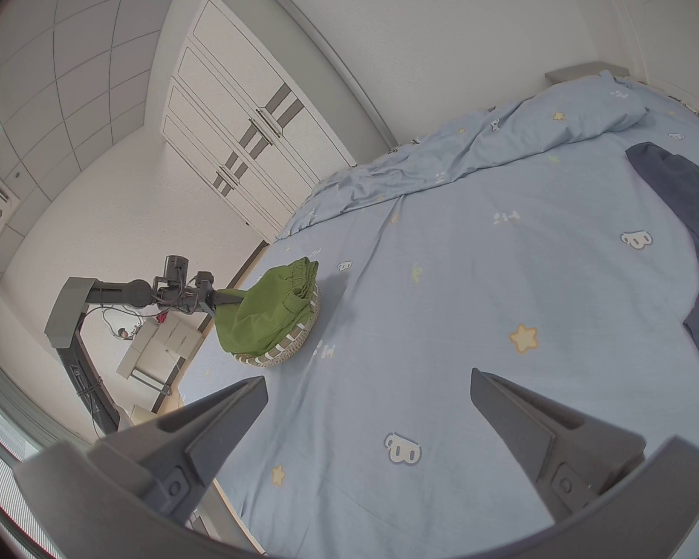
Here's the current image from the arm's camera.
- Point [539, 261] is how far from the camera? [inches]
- ~10 inches
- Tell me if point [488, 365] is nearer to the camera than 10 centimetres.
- no
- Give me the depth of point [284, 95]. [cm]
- ~101 centimetres
